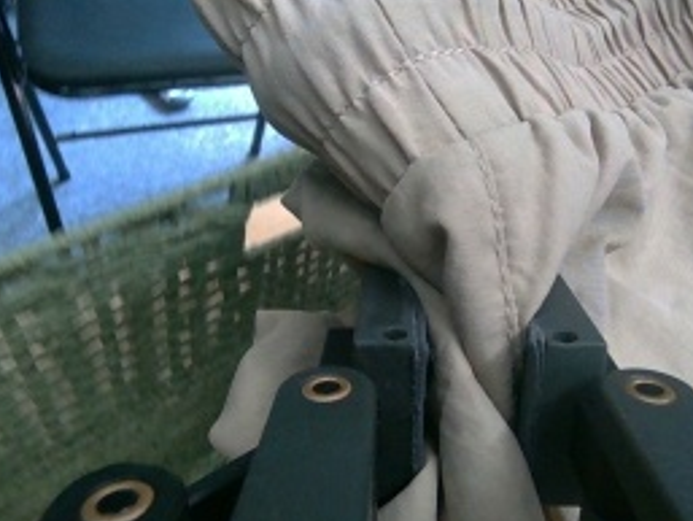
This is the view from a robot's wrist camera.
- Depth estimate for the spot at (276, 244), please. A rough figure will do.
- 0.27 metres
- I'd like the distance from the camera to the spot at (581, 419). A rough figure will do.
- 0.08 metres
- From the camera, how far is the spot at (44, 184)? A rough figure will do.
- 0.94 metres
